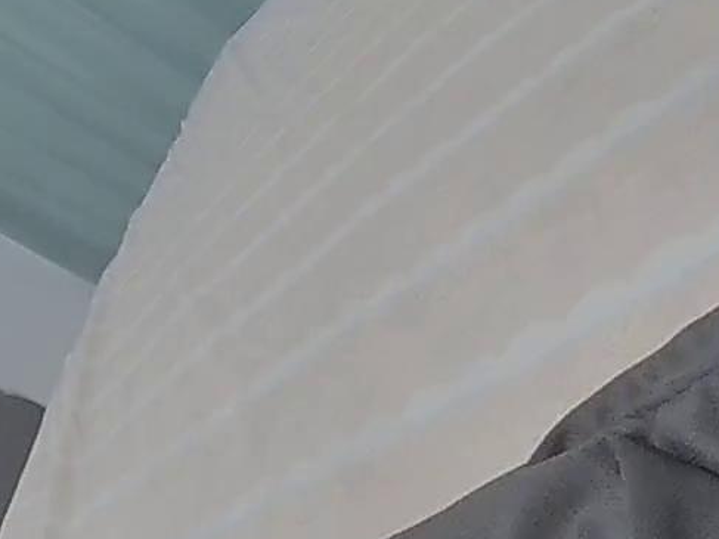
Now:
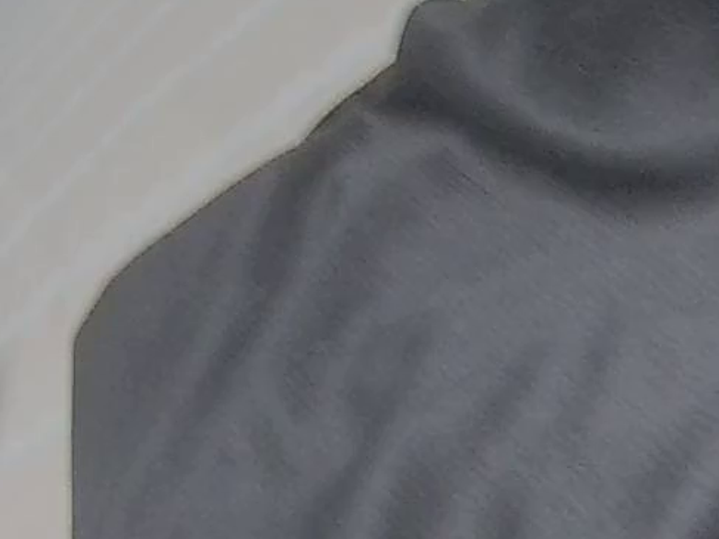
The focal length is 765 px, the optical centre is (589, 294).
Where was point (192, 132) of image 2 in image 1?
[415, 362]
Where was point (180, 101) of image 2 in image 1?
[400, 320]
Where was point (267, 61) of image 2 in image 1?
[499, 298]
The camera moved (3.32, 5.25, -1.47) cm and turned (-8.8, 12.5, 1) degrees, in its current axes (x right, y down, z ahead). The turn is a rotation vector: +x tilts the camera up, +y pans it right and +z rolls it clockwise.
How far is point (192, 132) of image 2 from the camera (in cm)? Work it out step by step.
Match in image 1: (415, 362)
Lens distortion: too large to triangulate
Depth by eye ≈ 30.0 cm
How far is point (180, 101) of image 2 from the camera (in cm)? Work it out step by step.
Match in image 1: (400, 320)
Lens distortion: too large to triangulate
Depth by eye ≈ 31.8 cm
